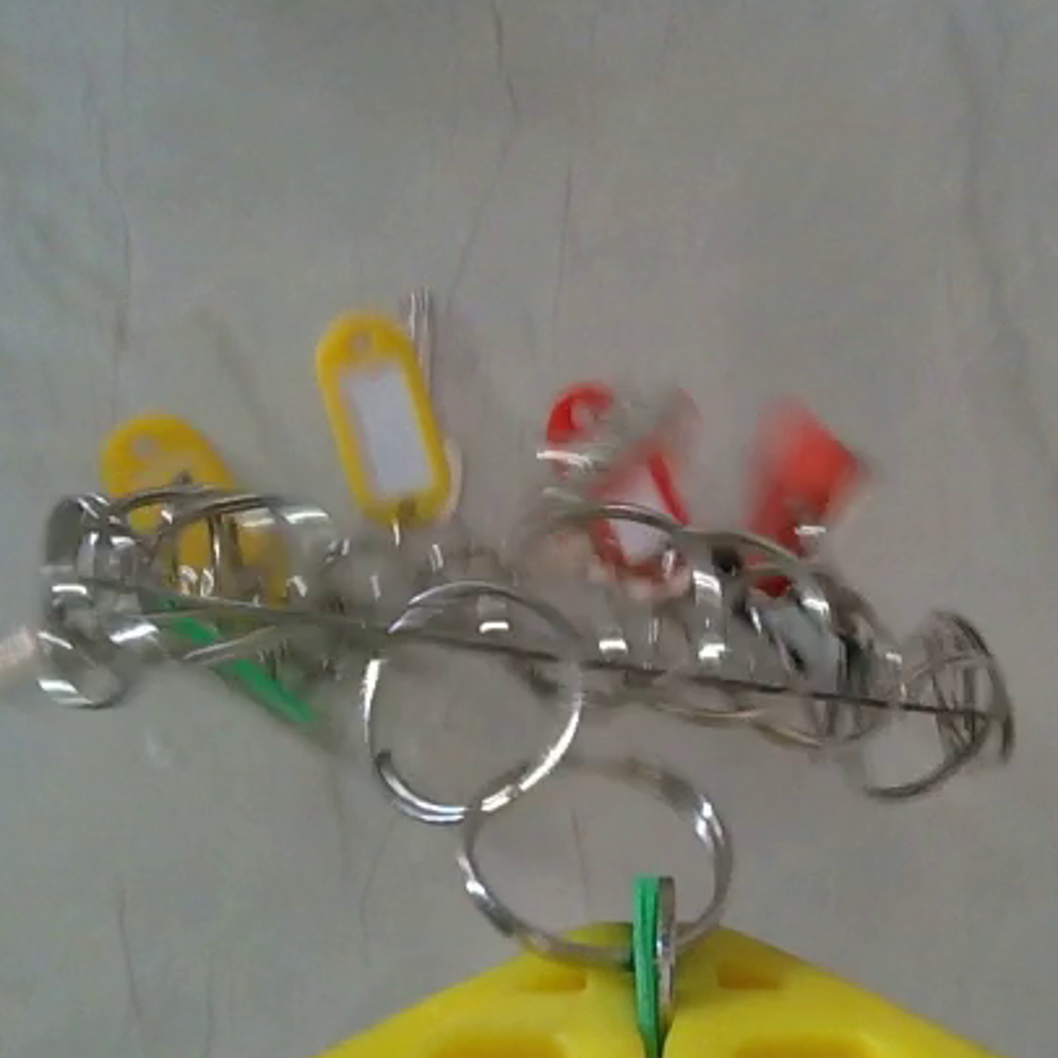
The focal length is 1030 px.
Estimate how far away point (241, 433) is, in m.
0.224
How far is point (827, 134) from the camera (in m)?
0.255
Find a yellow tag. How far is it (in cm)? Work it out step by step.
Position in the image: (394, 454)
Edge pixels: (348, 317), (416, 522)
Size in pixels = sqrt((416 - 348)^2 + (522 - 317)^2) = 216 px
True size ≈ 4.9 cm
Distance = focal length * true size / size in pixels = 1030 * 4.9 / 216 = 23.4 cm
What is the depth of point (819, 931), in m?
0.248
